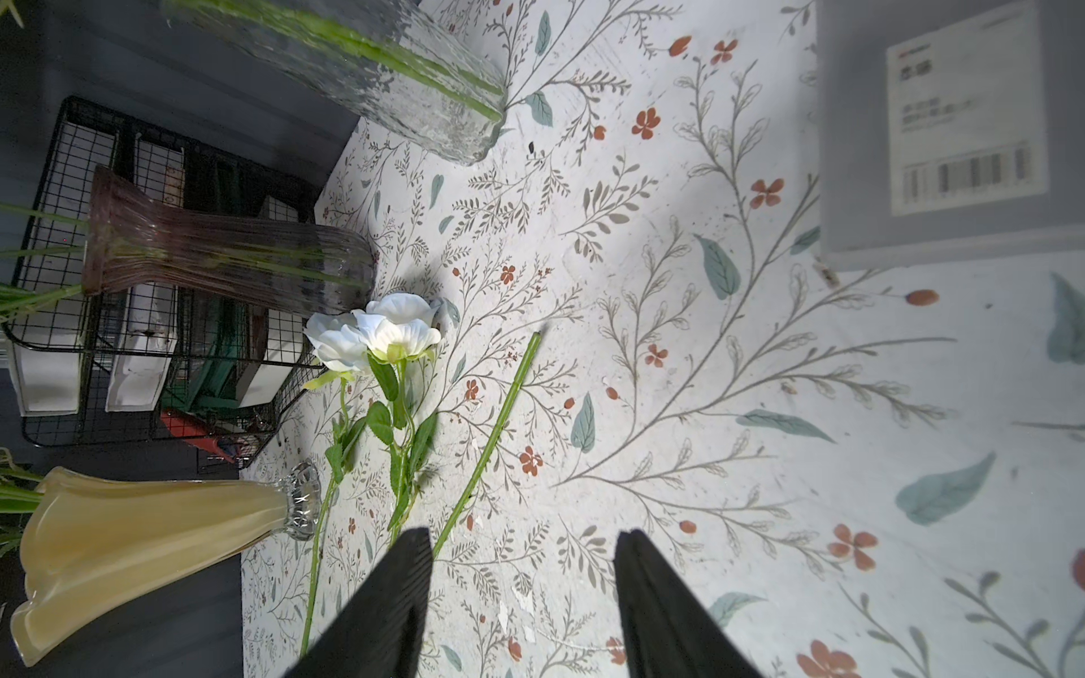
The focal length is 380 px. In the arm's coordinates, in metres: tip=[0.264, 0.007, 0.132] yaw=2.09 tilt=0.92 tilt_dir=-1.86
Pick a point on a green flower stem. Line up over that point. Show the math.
Green flower stem: pixel (537, 337)
Spot straight below the gripper: (528, 548)
Error right in the picture ≈ -0.092 m (measured in the arm's xy plane; from this camera angle, the point appears right of the landing spot)
Error up in the picture ≈ 0.070 m
Picture right, in the arm's axes = (cos(yaw), sin(yaw)) = (cos(2.09), sin(2.09)) = (-0.496, 0.868)
Picture up, in the arm's axes = (-sin(yaw), cos(yaw)) = (-0.868, -0.496)
Move = error right × picture right + error up × picture up = -0.092 × (-0.496, 0.868) + 0.070 × (-0.868, -0.496) = (-0.015, -0.115) m
New position = tip + move = (0.264, 0.007) + (-0.015, -0.115) = (0.249, -0.108) m
Length of the move = √((-0.015)² + (-0.115)²) = 0.116 m
Lined up already (within 0.02 m)? 0.116 ≥ 0.02, so no
